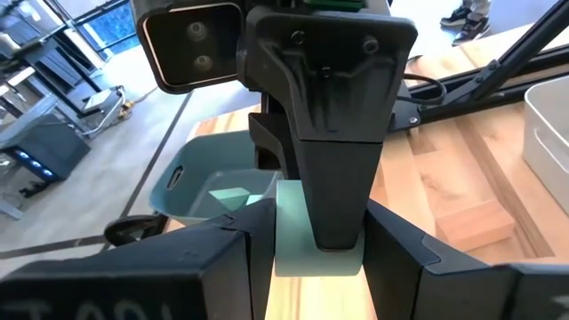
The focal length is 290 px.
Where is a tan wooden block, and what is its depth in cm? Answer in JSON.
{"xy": [481, 225], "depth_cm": 27.4}
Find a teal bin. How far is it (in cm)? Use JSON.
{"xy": [210, 182], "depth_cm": 50.1}
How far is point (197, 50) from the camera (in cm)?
14.3
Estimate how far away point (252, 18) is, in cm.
9.0
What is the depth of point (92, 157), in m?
2.84
